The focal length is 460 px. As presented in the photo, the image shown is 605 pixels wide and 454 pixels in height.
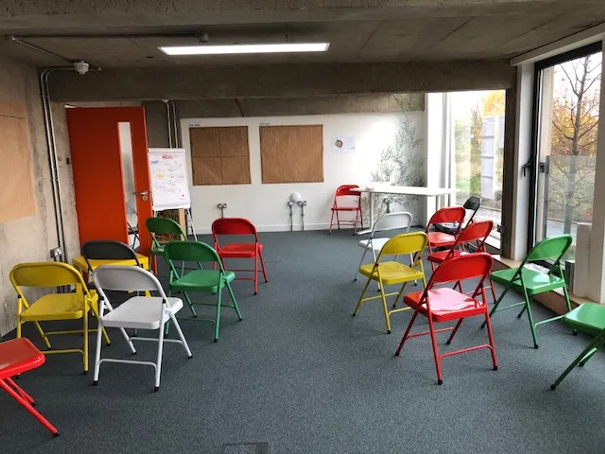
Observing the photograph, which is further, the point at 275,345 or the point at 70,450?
the point at 275,345

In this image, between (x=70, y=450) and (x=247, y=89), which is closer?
(x=70, y=450)

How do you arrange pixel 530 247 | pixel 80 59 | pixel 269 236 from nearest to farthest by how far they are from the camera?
1. pixel 80 59
2. pixel 530 247
3. pixel 269 236

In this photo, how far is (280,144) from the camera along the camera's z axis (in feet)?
27.5

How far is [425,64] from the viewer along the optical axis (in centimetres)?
510

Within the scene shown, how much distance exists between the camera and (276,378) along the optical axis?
3104 millimetres

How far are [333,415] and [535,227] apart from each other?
377 centimetres

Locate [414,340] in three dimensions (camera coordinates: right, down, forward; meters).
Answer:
(0.88, 0.88, 3.62)

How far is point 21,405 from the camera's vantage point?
9.18ft

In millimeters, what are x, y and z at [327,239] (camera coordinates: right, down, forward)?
(423, 202, 7734)

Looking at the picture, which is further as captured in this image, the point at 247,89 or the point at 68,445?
the point at 247,89

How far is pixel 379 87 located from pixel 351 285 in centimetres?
220

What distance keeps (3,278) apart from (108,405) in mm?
1979

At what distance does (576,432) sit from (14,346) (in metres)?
3.06

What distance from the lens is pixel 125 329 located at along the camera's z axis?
13.0 feet

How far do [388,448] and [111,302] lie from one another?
339cm

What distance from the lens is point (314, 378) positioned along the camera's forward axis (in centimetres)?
308

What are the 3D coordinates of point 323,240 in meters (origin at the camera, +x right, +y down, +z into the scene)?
(0.35, 0.22, 7.64)

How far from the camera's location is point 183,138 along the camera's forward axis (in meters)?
8.35

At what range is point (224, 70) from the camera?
4984 millimetres

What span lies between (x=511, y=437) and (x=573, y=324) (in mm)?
771

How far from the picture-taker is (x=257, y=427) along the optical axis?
2.55 metres

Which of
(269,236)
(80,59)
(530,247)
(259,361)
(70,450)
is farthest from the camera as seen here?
(269,236)
